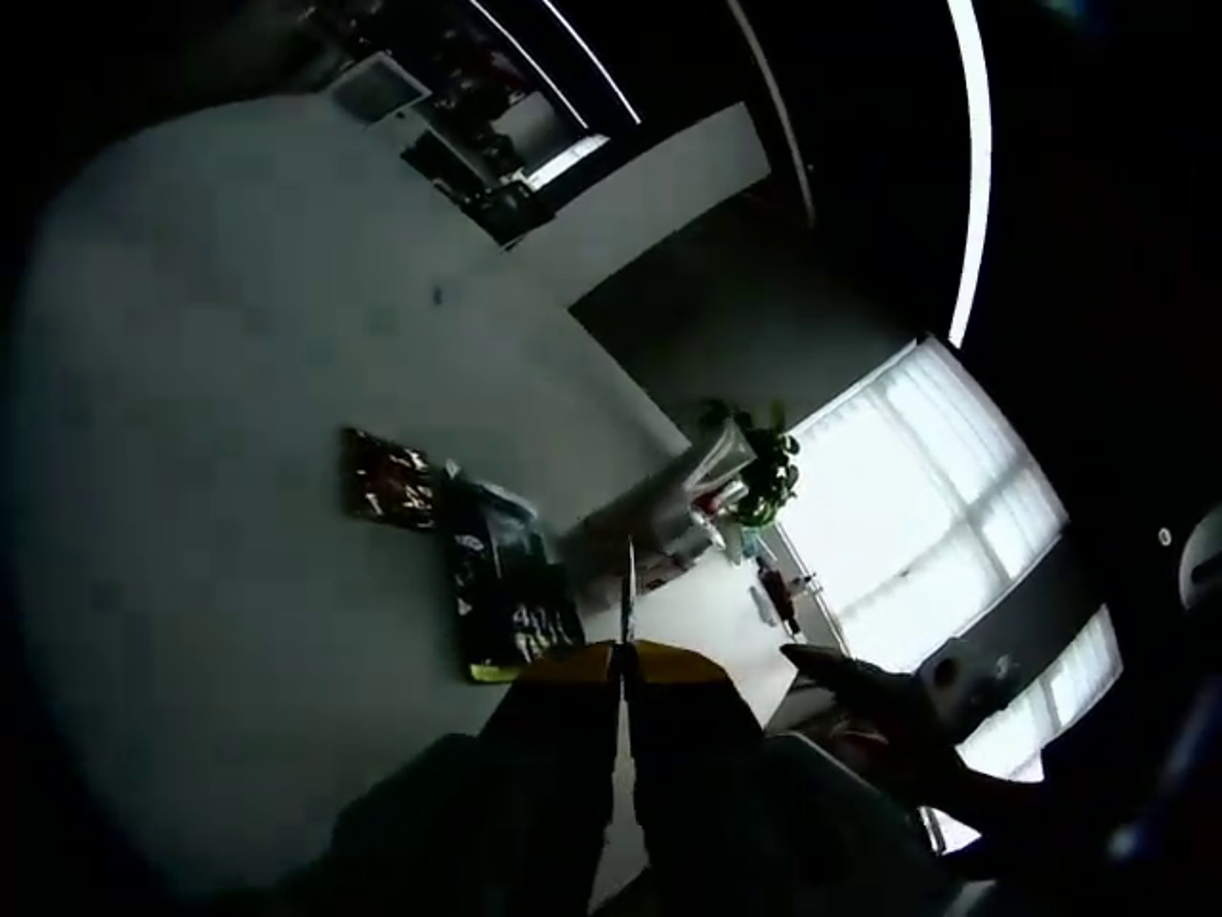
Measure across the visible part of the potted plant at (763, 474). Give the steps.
Physical size ≈ 31.1 cm
Edges: (741, 408), (777, 513)
Size in the image = √((777 − 741)² + (513 − 408)²) = 111 px
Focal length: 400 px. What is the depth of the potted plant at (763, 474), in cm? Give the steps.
Distance = focal length × physical size ÷ size in the image = 400 × 31.1 ÷ 111 = 112.1 cm
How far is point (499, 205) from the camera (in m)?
1.832
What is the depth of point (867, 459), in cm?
227.7
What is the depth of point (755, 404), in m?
2.726
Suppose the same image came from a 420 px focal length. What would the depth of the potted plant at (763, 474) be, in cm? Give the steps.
Distance = focal length × physical size ÷ size in the image = 420 × 31.1 ÷ 111 = 117.7 cm
